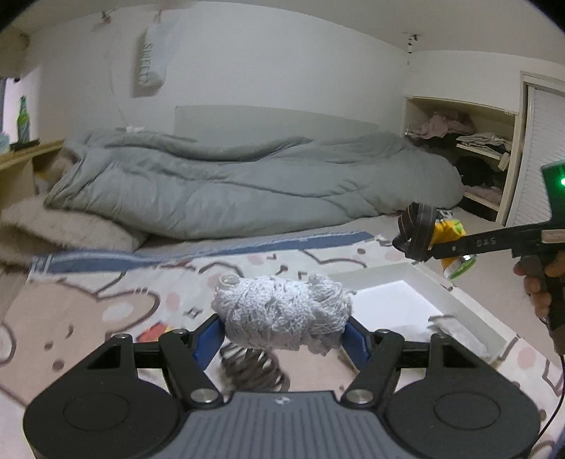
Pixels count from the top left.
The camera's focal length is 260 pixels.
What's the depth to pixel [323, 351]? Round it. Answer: 13 centimetres
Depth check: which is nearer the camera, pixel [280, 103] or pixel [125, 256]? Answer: Pixel [125, 256]
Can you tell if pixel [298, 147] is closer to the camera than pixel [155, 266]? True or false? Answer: False
